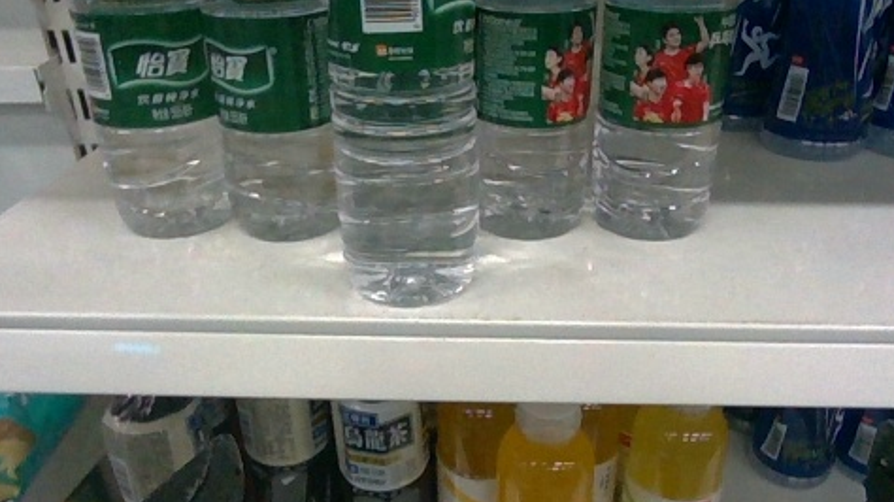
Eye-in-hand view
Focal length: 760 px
> How far must I translate sideways so my jaws align with the label at (140, 59)?
A: right: 6.9 inches
B: left: 6.9 inches
B
> How far is the label at (140, 59) beyond where the jaws currently end, along the gripper axis?
A: 11.3 inches
B: 35.0 inches
C: 6.4 inches
D: 19.9 inches
A
